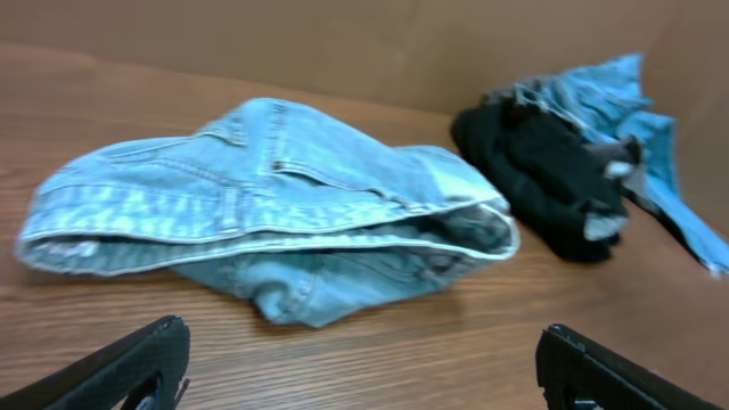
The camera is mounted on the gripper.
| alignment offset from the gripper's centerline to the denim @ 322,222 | 31mm to the left, 60mm down |
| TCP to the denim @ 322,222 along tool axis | 171mm |
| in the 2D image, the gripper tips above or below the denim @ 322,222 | below |
